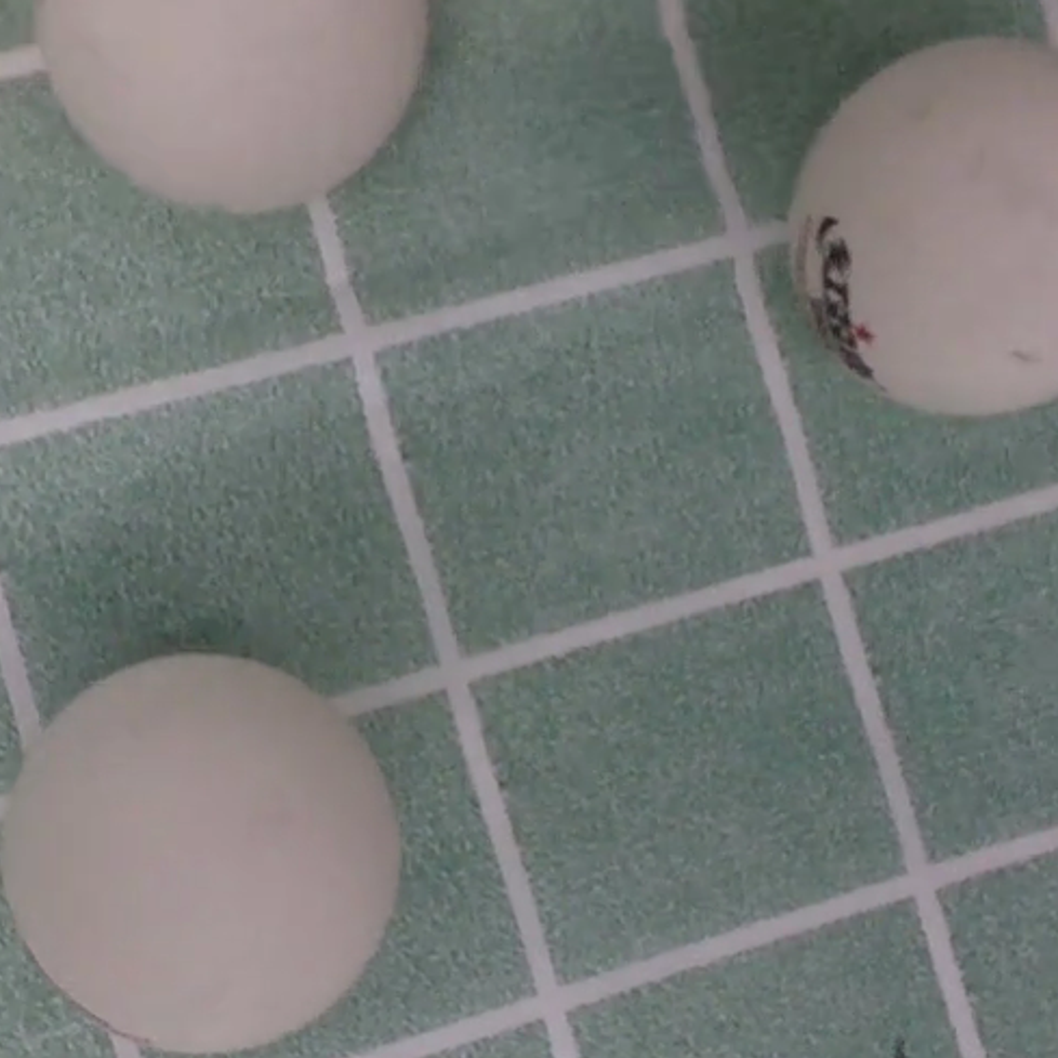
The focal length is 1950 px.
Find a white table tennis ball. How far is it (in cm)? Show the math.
Position in the image: (989, 189)
Edges: (983, 40), (983, 414)
Apparent span = 414 - 40 = 374 px
Actual span ≈ 3.9 cm
Depth = focal length · actual span / apparent span = 1950 · 3.9 / 374 = 20.3 cm
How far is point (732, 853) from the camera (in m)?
0.23
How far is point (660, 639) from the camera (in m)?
0.23
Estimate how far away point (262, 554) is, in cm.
22.0
